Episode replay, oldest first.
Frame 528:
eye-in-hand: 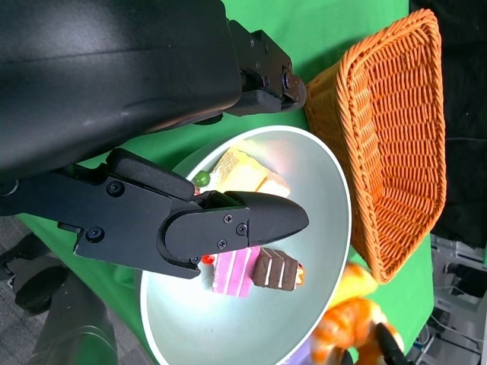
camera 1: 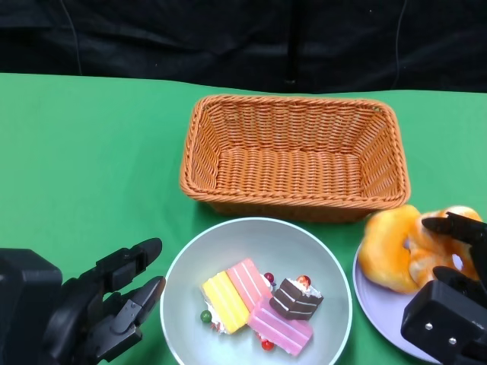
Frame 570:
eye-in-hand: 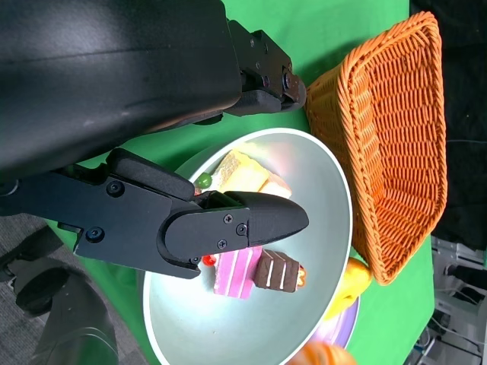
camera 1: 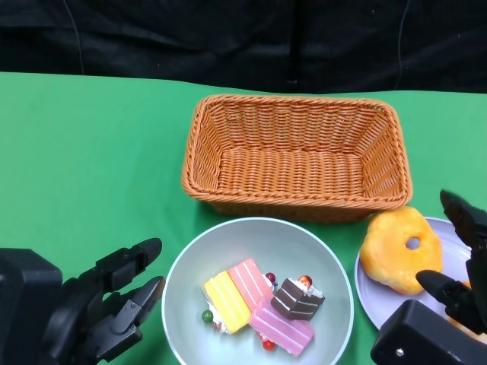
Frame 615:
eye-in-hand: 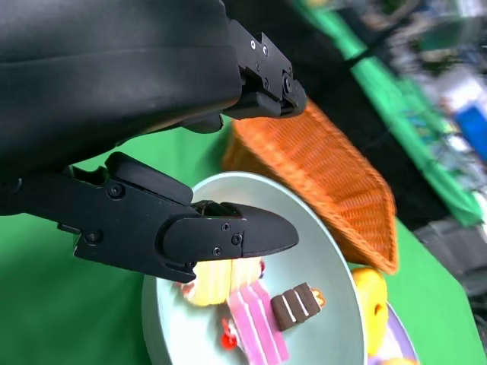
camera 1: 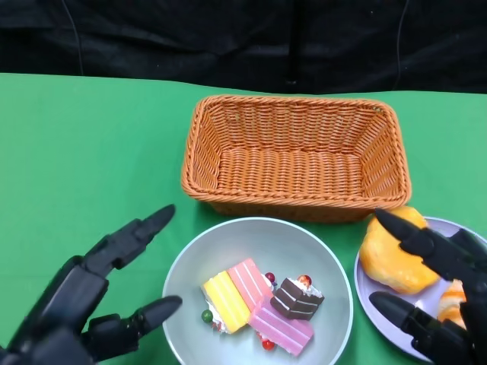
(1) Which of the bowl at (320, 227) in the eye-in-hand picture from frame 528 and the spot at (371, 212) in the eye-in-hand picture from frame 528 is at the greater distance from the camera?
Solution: the spot at (371, 212) in the eye-in-hand picture from frame 528
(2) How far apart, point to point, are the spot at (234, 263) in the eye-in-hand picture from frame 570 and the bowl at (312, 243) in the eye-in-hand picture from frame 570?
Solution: 8.0 centimetres
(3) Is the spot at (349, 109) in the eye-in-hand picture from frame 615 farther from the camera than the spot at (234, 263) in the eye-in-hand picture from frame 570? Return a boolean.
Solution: true
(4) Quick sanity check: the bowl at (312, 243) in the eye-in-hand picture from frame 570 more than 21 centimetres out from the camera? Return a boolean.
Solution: true
